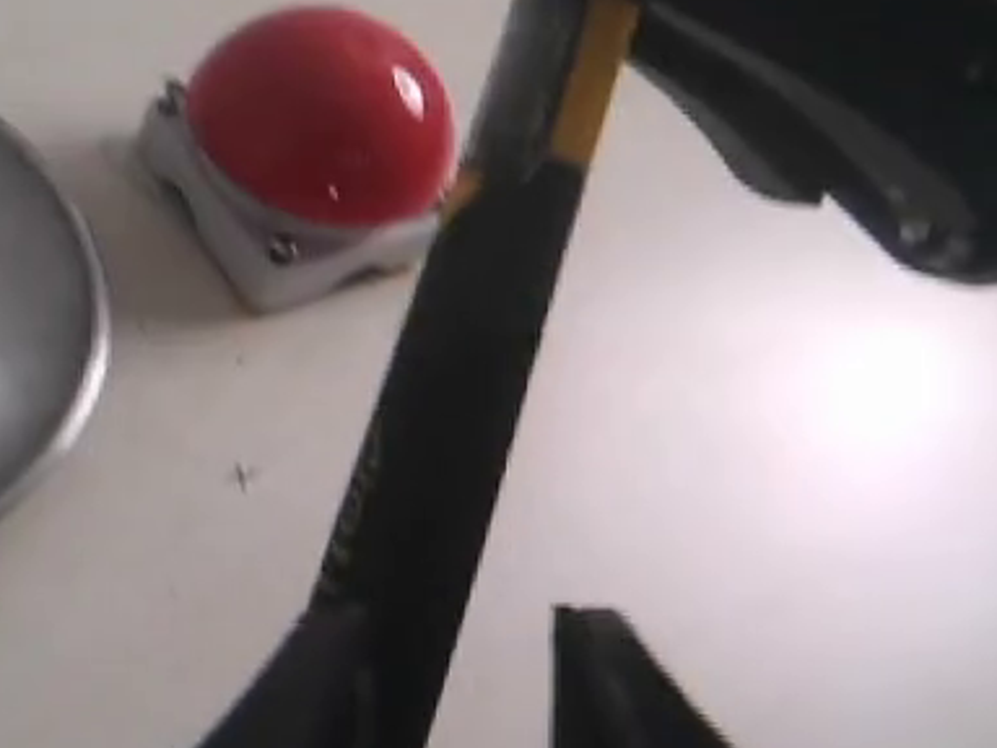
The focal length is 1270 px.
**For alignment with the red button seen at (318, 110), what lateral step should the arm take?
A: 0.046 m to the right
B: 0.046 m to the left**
B

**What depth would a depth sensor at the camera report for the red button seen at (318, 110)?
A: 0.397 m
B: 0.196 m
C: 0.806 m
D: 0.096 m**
A

